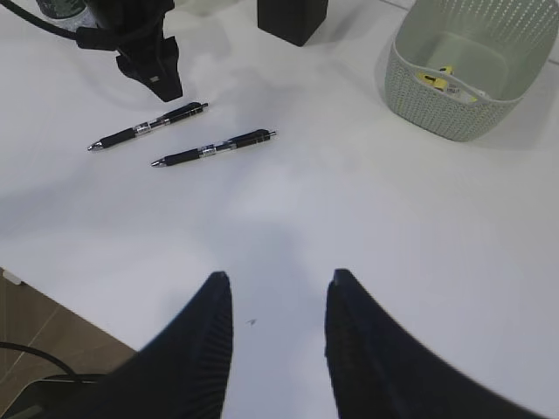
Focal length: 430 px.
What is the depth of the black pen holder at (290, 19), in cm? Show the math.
Real size ≈ 8.7 cm
Edges: (258, 23), (321, 23)
Size in pixels = 321 − 258 = 63 px
Distance from the camera = focal length × real size ÷ size in pixels = 430 × 8.7 ÷ 63 = 59.4 cm
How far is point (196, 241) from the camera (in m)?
0.445
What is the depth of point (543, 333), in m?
0.407
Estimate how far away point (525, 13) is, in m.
0.537
